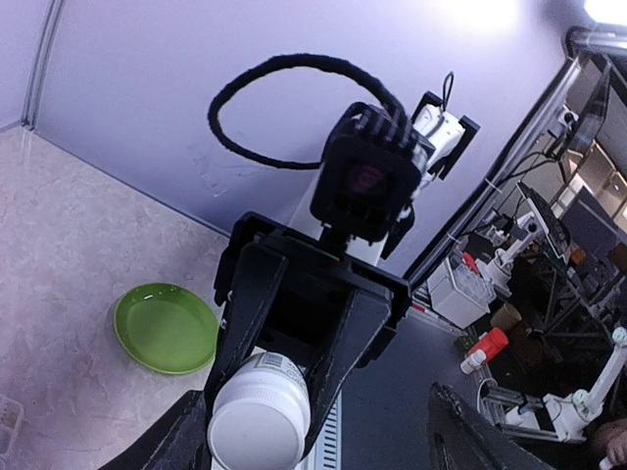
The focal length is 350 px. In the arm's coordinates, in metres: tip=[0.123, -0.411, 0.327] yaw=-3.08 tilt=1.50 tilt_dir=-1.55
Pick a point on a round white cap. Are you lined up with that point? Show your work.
Round white cap: at (256, 433)
Where the gripper would land if it went straight down: (306, 417)
Gap right in the picture ≈ -0.017 m
Gap up in the picture ≈ -0.010 m
Picture right, in the arm's axes = (cos(yaw), sin(yaw)) = (cos(-3.08), sin(-3.08)) = (-0.998, -0.062)
Picture up, in the arm's axes = (-sin(yaw), cos(yaw)) = (0.062, -0.998)
Move = gap right * picture right + gap up * picture up = -0.017 * (-0.998, -0.062) + (-0.010) * (0.062, -0.998) = (0.016, 0.011) m
New position = tip + move = (0.123, -0.411) + (0.016, 0.011) = (0.139, -0.400) m
Distance to move = sqrt(0.016^2 + 0.011^2) = 0.019 m
Lined up (within 0.02 m)? 0.019 < 0.02, so yes
